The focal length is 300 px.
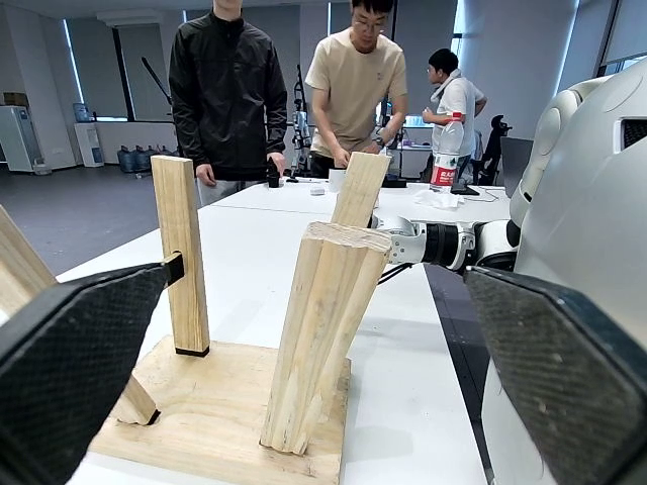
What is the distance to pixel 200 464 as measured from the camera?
24.3 cm

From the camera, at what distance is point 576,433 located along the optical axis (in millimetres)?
53

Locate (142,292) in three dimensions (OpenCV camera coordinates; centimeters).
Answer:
(-4.8, 0.9, 8.1)

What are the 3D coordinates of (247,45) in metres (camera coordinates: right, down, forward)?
(-0.279, -0.785, 1.135)

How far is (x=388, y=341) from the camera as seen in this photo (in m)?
0.411

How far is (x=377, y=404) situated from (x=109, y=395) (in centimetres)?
29.1

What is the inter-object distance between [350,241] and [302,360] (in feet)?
0.301

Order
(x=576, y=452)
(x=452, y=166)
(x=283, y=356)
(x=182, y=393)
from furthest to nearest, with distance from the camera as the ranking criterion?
(x=452, y=166) → (x=182, y=393) → (x=283, y=356) → (x=576, y=452)

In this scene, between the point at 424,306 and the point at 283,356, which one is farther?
the point at 424,306

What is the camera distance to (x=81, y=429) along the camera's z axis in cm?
6.1

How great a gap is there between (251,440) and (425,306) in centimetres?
33.2

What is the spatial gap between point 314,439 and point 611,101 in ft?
1.017

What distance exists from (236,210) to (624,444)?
0.964m

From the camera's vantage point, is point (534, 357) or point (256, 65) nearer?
point (534, 357)

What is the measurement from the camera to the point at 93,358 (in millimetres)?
67

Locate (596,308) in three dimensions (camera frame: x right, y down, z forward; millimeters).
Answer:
(55, 10, 61)

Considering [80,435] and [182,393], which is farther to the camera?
[182,393]

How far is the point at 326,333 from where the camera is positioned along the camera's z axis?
0.659 feet

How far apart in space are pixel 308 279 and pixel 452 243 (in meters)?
0.259

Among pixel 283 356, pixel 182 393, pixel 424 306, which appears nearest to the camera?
pixel 283 356

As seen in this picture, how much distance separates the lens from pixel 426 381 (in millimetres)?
348

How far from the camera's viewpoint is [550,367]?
0.061m

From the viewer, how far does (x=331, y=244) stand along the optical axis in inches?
6.99
